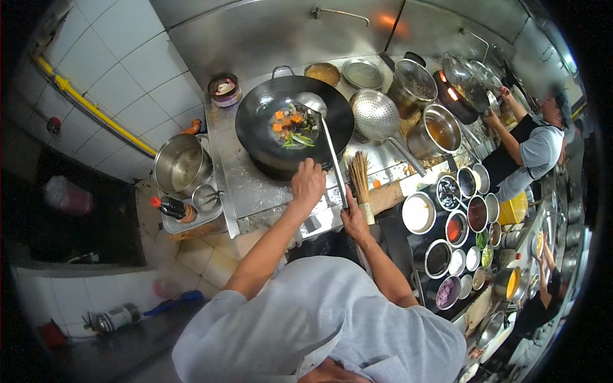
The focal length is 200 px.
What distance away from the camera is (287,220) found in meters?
0.47

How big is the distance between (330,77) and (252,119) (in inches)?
18.98

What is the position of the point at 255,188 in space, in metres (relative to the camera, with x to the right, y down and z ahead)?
(-0.177, 0.028, 0.798)

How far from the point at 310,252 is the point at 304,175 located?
92.1 centimetres

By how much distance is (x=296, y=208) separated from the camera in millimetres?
488

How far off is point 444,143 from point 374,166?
399 millimetres

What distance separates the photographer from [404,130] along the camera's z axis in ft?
2.79

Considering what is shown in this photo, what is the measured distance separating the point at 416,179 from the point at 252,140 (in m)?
0.71

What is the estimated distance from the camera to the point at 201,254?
1299 millimetres

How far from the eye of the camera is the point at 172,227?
75.9 centimetres

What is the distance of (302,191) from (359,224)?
0.664 ft

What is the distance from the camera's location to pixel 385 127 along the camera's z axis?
0.80m

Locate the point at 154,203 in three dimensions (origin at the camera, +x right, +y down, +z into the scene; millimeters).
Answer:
(-506, 75, 552)

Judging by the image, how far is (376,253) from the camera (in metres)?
0.48

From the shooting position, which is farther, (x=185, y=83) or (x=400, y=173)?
(x=185, y=83)

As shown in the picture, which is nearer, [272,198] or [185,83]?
[272,198]

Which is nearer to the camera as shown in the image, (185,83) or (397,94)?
(397,94)

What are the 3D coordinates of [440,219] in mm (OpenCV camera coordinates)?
(661, 176, 720)

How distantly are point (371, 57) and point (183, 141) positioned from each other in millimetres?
1186

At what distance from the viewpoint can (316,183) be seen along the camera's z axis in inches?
19.76

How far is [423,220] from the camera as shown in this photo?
694 mm
